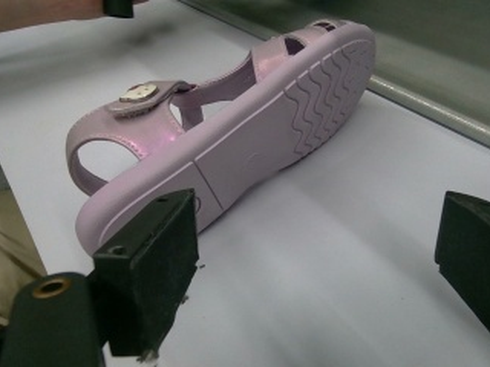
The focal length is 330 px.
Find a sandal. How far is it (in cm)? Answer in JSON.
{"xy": [294, 87], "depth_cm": 14.7}
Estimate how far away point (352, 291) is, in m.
0.145
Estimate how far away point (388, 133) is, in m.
0.208
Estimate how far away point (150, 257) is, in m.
0.069
